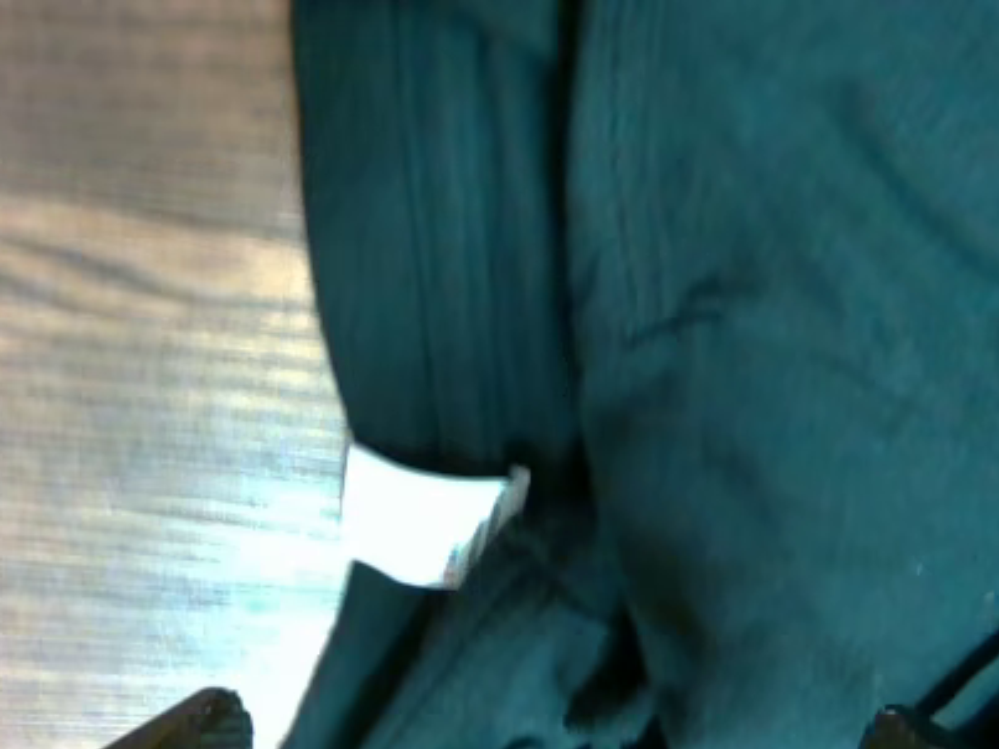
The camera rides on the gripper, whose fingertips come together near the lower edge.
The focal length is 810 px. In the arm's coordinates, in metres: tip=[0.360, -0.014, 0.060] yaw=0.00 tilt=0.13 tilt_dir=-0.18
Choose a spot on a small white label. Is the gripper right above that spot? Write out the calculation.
Small white label: at (422, 519)
Where the gripper would land: (510, 461)
Error right in the image: about -0.017 m
Error up in the image: about -0.012 m
Image right, in the arm's axes = (cos(yaw), sin(yaw)) = (cos(0.00), sin(0.00)) = (1.000, 0.000)
Image up, in the arm's axes = (-sin(yaw), cos(yaw)) = (0.000, 1.000)
Move = error right * image right + error up * image up = -0.017 * (1.000, 0.000) + (-0.012) * (0.000, 1.000) = (-0.017, -0.012) m
New position = tip + move = (0.360, -0.014) + (-0.017, -0.012) = (0.343, -0.026) m
Length of the move = sqrt((-0.017)^2 + (-0.012)^2) = 0.021 m
Lined up (within 0.02 m)? 0.021 >= 0.02, so no
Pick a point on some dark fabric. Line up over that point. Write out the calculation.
Dark fabric: at (863, 276)
Where the gripper would land: (510, 461)
Error right in the image: about 0.063 m
Error up in the image: about 0.036 m
Image right, in the arm's axes = (cos(yaw), sin(yaw)) = (cos(0.00), sin(0.00)) = (1.000, 0.000)
Image up, in the arm's axes = (-sin(yaw), cos(yaw)) = (0.000, 1.000)
Move = error right * image right + error up * image up = 0.063 * (1.000, 0.000) + 0.036 * (0.000, 1.000) = (0.063, 0.036) m
New position = tip + move = (0.360, -0.014) + (0.063, 0.036) = (0.423, 0.022) m
Length of the move = sqrt(0.063^2 + 0.036^2) = 0.073 m
Lined up already (within 0.02 m)? 0.073 >= 0.02, so no
